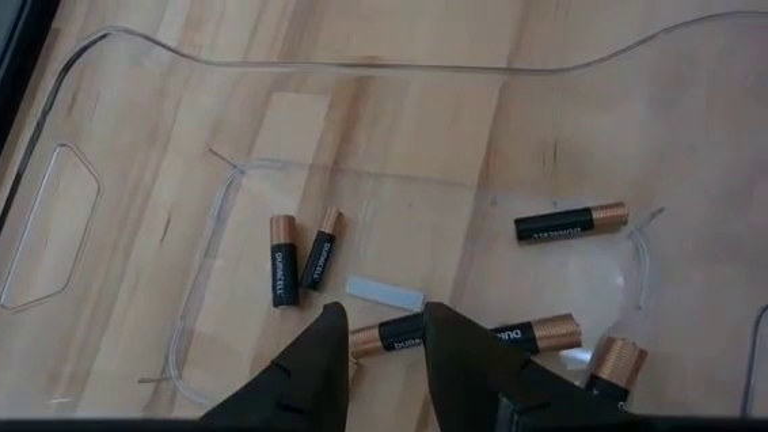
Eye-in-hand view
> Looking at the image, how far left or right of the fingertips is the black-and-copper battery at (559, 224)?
I'd say 8 cm right.
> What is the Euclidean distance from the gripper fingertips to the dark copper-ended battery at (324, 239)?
My estimate: 12 cm.
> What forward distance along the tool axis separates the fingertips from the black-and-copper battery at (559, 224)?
Around 8 cm to go.
